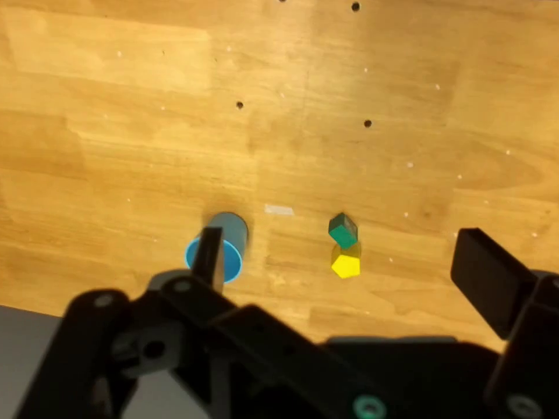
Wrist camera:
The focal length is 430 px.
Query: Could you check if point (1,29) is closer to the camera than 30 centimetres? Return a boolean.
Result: False
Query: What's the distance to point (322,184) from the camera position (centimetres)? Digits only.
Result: 56.2
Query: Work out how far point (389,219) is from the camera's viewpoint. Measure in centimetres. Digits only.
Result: 57.0
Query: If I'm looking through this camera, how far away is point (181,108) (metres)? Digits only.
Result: 0.545
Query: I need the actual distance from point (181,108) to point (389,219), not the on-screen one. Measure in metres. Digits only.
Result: 0.306
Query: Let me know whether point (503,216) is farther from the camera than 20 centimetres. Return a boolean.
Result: True
